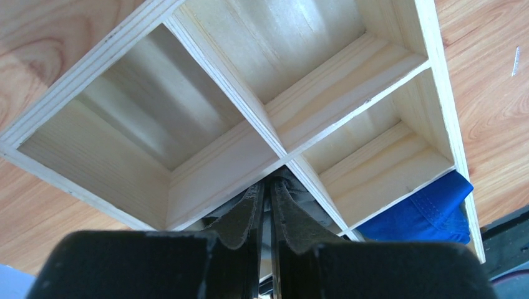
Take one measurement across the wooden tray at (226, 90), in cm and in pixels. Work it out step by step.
Real span ≈ 18.4 cm
Edge pixels: (16, 120), (457, 120)
Apparent span = 457 - 16 = 441 px
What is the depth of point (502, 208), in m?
0.300
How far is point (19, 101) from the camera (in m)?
0.136
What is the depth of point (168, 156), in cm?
17.1
